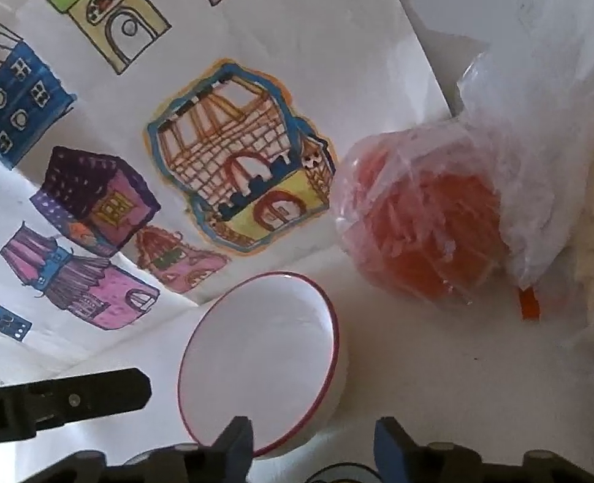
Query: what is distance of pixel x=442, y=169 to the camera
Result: 14.7 cm
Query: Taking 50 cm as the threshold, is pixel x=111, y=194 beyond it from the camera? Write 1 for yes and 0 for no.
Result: 0
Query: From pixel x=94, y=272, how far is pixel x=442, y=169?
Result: 21.3 cm
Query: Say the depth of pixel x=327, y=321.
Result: 18.0 cm
